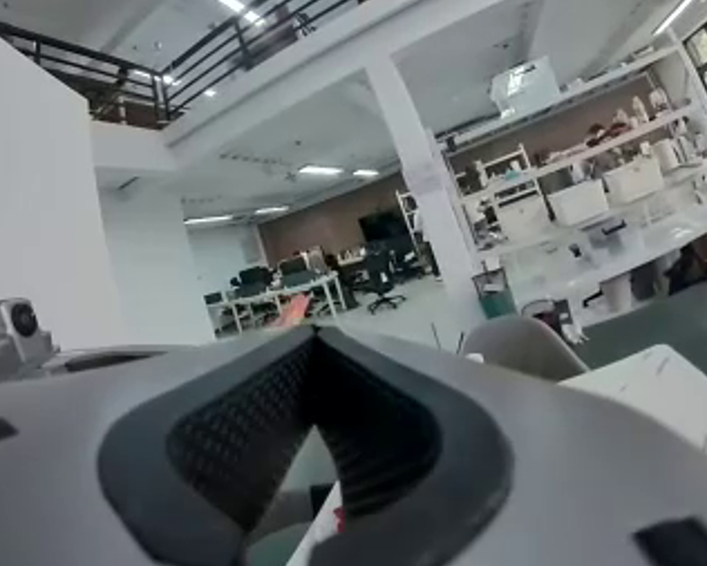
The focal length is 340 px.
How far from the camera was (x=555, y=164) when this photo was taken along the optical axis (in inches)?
79.40

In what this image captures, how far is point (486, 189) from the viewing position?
2.247 m

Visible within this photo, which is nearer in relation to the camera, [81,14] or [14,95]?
[14,95]

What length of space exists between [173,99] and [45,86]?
3038 mm

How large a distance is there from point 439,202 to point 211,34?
9.626 feet

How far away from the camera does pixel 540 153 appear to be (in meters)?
6.146

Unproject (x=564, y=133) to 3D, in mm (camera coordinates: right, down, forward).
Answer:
(4368, -2716, 5816)

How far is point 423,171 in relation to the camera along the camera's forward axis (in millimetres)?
2257

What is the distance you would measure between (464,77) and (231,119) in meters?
2.877

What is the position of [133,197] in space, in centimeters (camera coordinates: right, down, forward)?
(-294.9, -97.6, 389.1)

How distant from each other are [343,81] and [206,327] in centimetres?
390.3

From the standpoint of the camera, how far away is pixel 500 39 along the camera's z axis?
281.5cm

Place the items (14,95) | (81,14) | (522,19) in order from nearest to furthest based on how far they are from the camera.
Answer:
(14,95) → (522,19) → (81,14)

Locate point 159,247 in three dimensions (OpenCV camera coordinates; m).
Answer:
(-2.632, -0.365, 4.234)

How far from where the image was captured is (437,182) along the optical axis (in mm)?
2244

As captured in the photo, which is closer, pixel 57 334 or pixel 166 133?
pixel 57 334

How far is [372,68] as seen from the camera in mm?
2164

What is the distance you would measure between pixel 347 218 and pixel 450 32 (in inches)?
177.78

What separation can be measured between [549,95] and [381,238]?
4602 millimetres

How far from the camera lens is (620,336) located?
1.912 metres

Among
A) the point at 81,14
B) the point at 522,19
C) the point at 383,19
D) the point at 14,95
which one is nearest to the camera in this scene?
the point at 14,95

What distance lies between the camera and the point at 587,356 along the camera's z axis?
189.3 cm
